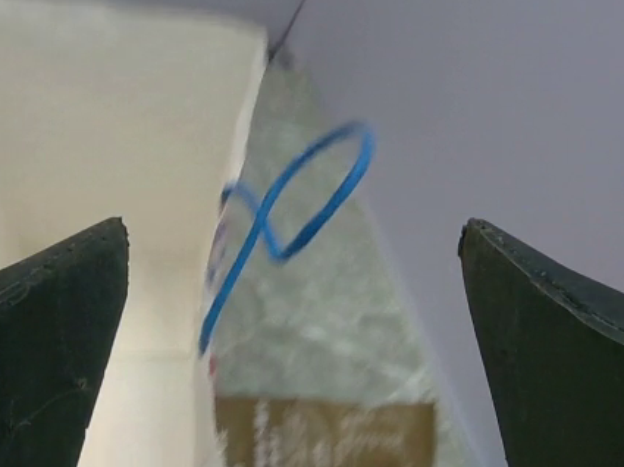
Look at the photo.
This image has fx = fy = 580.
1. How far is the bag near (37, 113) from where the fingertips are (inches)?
10.5
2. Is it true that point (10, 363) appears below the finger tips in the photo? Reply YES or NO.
YES
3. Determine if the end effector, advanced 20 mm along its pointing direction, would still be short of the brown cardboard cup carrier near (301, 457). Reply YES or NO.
YES
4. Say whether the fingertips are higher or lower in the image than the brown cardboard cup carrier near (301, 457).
higher
